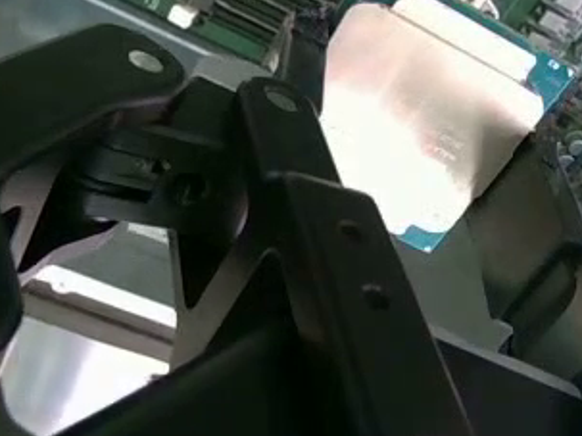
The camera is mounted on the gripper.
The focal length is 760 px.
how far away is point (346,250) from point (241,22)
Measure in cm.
approx 22.9 cm
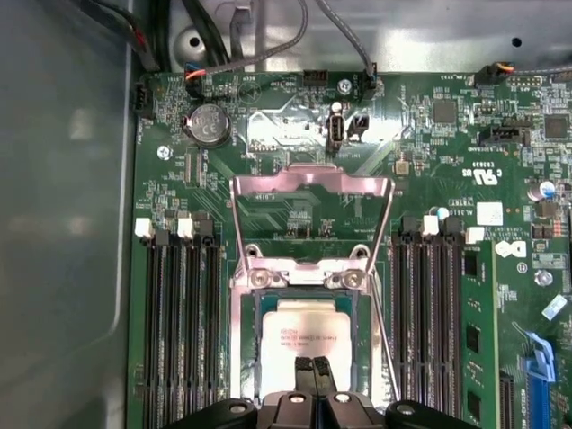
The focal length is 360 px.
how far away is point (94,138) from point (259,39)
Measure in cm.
approx 11.0 cm
